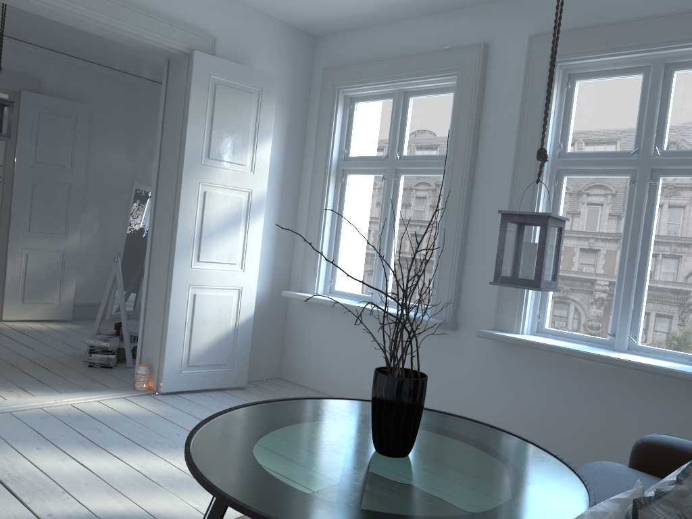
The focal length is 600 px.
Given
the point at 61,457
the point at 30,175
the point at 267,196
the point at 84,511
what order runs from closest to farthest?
the point at 84,511 → the point at 61,457 → the point at 267,196 → the point at 30,175

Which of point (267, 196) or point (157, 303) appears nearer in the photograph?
point (157, 303)

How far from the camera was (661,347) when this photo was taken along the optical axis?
317 centimetres

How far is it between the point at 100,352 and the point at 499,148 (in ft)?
10.9

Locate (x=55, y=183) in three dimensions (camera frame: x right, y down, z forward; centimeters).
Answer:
(-305, -91, 629)

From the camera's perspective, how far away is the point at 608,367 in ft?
10.7

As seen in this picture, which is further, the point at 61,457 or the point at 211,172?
the point at 211,172

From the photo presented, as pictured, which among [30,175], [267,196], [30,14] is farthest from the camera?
[30,175]

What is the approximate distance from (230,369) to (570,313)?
240cm

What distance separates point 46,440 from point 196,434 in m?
1.57

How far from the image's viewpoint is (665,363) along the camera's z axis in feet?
9.89

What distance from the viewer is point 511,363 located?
3642mm

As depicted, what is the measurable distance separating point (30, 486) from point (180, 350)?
1653 mm

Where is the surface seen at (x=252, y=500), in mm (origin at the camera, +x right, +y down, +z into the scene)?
(-238, 585, 1523)

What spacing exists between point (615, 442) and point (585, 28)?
90.2 inches

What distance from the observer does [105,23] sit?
3.61m

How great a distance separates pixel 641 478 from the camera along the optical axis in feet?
7.04

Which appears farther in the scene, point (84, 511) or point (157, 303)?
point (157, 303)

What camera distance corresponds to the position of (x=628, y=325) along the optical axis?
3.24m

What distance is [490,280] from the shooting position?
12.3 feet

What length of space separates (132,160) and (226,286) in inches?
136

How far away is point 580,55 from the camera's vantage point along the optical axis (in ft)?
11.1

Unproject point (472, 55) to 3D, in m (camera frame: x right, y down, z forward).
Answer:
(0.81, -1.37, 3.83)
